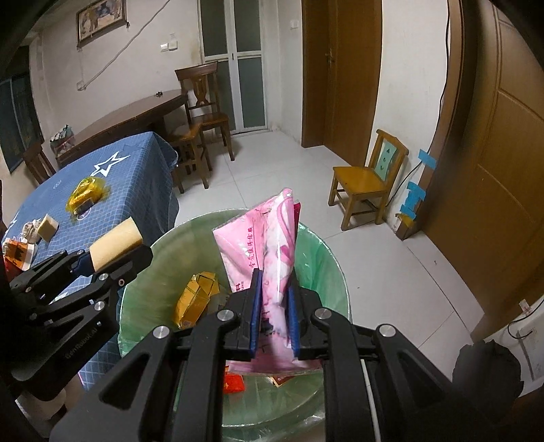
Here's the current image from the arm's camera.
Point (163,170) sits 20.5 in from the camera.
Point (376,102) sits 35.7 in from the camera.
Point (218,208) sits 52.3 in from the camera.
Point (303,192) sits 55.5 in from the camera.
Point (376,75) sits 32.0 in from the camera.
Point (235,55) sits 62.6 in from the camera.
